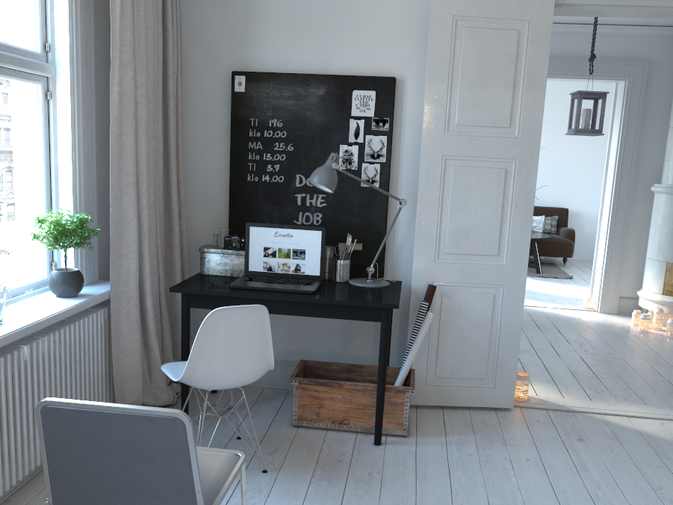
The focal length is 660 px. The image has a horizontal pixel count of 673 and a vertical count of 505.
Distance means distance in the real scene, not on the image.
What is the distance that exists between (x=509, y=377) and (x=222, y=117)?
2302 mm

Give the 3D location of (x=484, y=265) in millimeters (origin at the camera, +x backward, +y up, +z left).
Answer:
(-3802, -76, -849)

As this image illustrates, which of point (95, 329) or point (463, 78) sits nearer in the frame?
point (95, 329)

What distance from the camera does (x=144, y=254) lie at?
11.1 ft

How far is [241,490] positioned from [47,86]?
2.10m

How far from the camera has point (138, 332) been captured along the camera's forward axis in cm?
341

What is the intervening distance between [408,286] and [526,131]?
1112 mm

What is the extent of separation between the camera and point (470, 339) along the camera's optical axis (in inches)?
152

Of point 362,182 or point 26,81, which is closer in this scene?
point 26,81

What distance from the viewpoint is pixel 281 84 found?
3856 mm

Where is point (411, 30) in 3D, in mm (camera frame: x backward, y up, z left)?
(-3784, 1251, -421)

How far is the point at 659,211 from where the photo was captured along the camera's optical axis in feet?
20.6

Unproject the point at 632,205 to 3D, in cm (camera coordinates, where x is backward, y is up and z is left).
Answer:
(-667, 48, -297)

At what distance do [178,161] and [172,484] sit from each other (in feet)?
8.12

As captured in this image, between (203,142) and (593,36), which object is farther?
(593,36)

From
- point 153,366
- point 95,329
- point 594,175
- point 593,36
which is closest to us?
point 95,329

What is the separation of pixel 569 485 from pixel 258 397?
183 cm

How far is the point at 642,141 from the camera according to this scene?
658cm

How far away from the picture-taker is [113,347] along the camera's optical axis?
330 cm

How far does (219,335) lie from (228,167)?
151 centimetres

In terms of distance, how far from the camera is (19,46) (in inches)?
116

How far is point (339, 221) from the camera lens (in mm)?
3924

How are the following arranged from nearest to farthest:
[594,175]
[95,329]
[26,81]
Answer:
1. [26,81]
2. [95,329]
3. [594,175]
